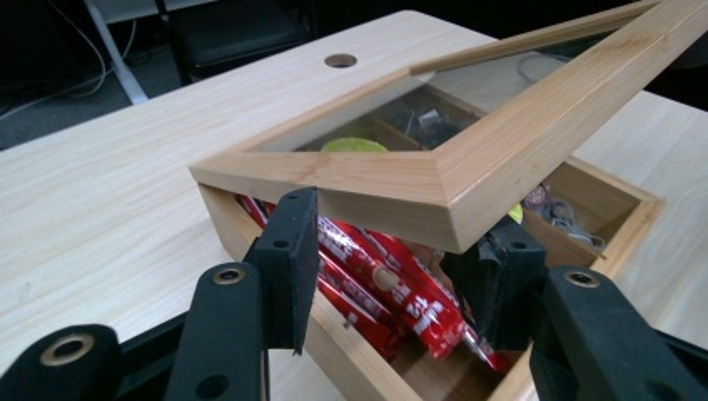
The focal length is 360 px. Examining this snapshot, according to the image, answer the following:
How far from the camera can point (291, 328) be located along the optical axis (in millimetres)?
77

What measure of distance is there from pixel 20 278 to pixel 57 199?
89 millimetres

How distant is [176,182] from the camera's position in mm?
361

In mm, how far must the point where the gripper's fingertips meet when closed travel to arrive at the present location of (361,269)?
94

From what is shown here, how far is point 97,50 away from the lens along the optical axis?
173.2 cm

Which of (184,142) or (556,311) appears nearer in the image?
(556,311)

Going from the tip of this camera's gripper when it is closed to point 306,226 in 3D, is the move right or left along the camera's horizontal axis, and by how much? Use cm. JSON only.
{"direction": "left", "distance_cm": 2.1}

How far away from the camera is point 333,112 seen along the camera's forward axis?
0.31 meters

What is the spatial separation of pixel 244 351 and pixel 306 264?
32mm

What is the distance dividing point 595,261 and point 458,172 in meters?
0.17

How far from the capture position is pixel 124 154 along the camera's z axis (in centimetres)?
39.2

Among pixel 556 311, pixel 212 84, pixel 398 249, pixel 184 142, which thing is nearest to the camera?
pixel 556 311

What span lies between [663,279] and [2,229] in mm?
559

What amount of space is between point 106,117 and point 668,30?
1.727ft

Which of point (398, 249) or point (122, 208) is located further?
point (122, 208)

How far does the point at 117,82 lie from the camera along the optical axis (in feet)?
5.81

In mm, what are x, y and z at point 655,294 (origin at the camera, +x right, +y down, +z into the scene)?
(232, 72, 276)

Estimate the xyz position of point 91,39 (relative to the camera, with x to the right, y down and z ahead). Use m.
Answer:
(-1.251, -0.768, 1.709)

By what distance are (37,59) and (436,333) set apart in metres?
1.90

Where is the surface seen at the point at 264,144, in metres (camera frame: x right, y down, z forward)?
(-0.067, -0.042, 0.272)

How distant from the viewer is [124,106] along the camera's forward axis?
162.9 centimetres

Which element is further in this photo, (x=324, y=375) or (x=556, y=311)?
(x=324, y=375)

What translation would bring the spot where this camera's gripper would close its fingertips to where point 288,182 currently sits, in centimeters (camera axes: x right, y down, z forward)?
(-3.5, -1.4, 2.7)

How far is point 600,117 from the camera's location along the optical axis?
0.369 feet

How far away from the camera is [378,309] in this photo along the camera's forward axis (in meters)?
0.19

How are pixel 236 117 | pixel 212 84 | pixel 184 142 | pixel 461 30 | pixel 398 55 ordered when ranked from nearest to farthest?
1. pixel 184 142
2. pixel 236 117
3. pixel 212 84
4. pixel 398 55
5. pixel 461 30

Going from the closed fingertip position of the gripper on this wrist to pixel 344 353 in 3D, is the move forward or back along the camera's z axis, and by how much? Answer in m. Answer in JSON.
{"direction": "forward", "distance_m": 0.059}
